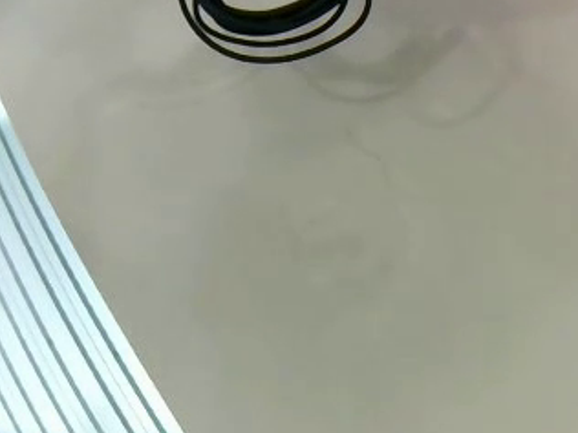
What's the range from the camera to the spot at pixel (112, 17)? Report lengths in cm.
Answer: 55.9 cm
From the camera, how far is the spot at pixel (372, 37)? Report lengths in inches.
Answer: 19.5 in
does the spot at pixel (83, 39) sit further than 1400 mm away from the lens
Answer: No
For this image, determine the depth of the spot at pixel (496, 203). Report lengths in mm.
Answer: 447 mm
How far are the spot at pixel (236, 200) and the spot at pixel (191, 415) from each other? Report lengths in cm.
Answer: 16.1 cm
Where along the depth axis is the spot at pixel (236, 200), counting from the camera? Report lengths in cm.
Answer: 49.2 cm
